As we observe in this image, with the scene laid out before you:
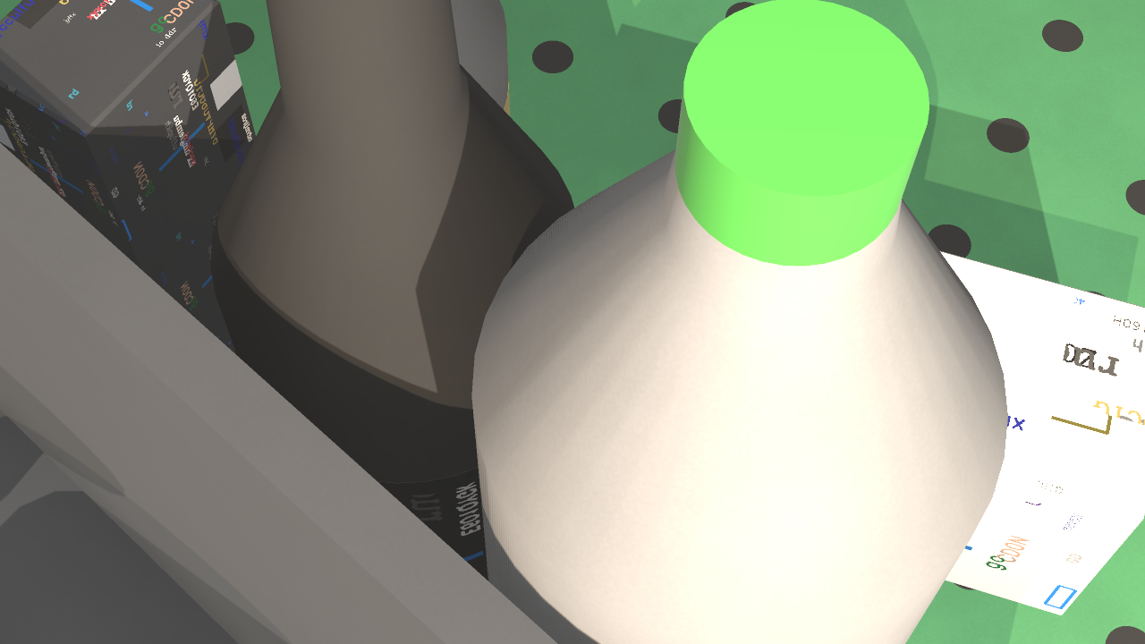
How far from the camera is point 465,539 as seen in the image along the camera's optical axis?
14.95 inches

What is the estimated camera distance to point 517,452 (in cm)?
25.0

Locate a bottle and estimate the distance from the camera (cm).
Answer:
(743, 367), 21.7 cm

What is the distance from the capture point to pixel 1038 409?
43.6 centimetres

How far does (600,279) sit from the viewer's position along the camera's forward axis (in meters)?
0.232

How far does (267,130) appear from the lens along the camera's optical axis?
11.67 inches

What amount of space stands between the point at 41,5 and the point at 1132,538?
1.163 ft

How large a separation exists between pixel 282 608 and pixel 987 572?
0.730 ft

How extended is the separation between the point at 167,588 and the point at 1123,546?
0.964 ft

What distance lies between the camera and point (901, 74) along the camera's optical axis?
199 millimetres

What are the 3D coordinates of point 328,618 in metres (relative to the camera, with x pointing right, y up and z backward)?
(-0.049, -0.060, -0.324)

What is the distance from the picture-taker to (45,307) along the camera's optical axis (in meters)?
0.315

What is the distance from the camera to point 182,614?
483 mm

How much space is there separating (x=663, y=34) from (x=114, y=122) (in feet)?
0.972

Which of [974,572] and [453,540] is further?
[974,572]

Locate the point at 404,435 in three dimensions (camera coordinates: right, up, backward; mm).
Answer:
(-34, -23, -325)

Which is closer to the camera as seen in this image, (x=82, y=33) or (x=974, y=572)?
(x=82, y=33)

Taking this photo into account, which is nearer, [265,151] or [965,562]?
[265,151]
